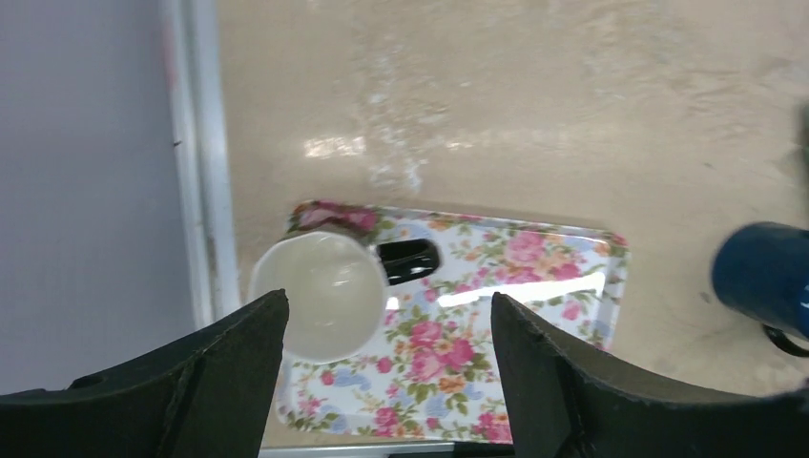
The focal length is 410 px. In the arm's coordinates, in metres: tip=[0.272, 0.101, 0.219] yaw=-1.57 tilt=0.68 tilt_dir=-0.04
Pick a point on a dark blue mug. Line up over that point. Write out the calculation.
Dark blue mug: at (759, 274)
Spot straight below the gripper: (389, 222)
Offset right in the image ≈ 0.308 m
Offset up in the image ≈ -0.037 m
Image right, in the arm's axes = (cos(yaw), sin(yaw)) = (cos(-1.57), sin(-1.57)) = (0.001, -1.000)
Image up, in the arm's axes = (-sin(yaw), cos(yaw)) = (1.000, 0.001)
Move = offset right × image right + offset up × image up = 0.308 × (0.001, -1.000) + (-0.037) × (1.000, 0.001) = (-0.037, -0.308) m
Target = tip + move = (0.272, 0.101) + (-0.037, -0.308) = (0.235, -0.207) m
Length of the move = √((-0.037)² + (-0.308)²) = 0.310 m
Already lined up (within 0.02 m)? 0.310 ≥ 0.02, so no
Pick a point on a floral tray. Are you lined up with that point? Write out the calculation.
Floral tray: at (417, 388)
Spot straight below the gripper: (389, 222)
Offset right in the image ≈ 0.026 m
Offset up in the image ≈ -0.158 m
Image right, in the arm's axes = (cos(yaw), sin(yaw)) = (cos(-1.57), sin(-1.57)) = (0.001, -1.000)
Image up, in the arm's axes = (-sin(yaw), cos(yaw)) = (1.000, 0.001)
Move = offset right × image right + offset up × image up = 0.026 × (0.001, -1.000) + (-0.158) × (1.000, 0.001) = (-0.158, -0.026) m
Target = tip + move = (0.272, 0.101) + (-0.158, -0.026) = (0.114, 0.075) m
Length of the move = √((-0.158)² + (-0.026)²) = 0.160 m
Lined up (within 0.02 m)? 0.160 ≥ 0.02, so no
